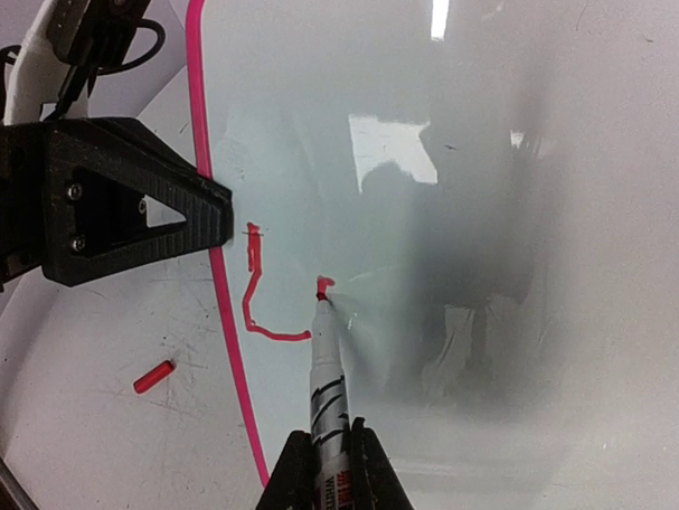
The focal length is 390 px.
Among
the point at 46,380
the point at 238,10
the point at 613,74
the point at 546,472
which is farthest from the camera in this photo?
the point at 46,380

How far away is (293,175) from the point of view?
0.403 ft

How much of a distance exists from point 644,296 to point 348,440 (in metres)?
0.11

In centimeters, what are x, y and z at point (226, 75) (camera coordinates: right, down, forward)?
(-3.7, -6.0, 11.5)

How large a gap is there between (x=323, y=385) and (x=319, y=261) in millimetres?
45

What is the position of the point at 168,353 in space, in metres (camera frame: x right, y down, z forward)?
(-0.155, 0.090, 0.318)

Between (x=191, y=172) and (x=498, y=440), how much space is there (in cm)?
16.1

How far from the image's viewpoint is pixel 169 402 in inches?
11.49

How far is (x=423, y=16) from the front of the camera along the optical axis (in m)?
0.09

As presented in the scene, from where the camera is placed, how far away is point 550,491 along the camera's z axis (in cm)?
14.2

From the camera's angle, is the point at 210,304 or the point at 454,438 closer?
the point at 454,438

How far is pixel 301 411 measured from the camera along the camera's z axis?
0.535 ft

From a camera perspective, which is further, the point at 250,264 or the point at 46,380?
the point at 46,380

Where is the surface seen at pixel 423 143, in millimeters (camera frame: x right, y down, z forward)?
(24, -32, 107)

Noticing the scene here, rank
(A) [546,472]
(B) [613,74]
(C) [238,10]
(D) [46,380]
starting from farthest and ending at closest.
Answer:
(D) [46,380], (A) [546,472], (C) [238,10], (B) [613,74]

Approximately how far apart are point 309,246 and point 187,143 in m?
0.44

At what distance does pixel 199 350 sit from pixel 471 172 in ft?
0.93

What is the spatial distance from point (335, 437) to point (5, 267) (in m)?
0.14

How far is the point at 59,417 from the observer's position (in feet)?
1.00

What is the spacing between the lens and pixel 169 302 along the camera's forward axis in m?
0.35

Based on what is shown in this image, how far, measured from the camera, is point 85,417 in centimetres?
29.8

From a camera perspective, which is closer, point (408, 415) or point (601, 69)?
point (601, 69)

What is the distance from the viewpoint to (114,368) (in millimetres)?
322
